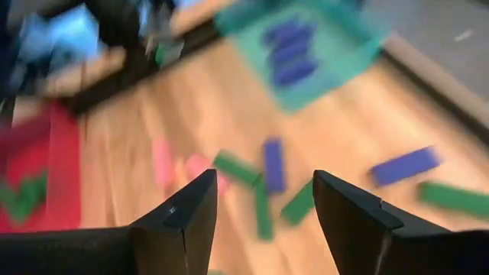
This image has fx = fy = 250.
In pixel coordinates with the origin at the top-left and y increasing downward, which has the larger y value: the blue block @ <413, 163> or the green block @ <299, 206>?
The green block

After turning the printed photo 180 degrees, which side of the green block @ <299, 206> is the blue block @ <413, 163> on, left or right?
Left

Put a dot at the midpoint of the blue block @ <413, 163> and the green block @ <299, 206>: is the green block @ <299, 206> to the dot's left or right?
Left

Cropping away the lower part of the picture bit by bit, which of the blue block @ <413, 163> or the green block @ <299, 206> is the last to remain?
The blue block

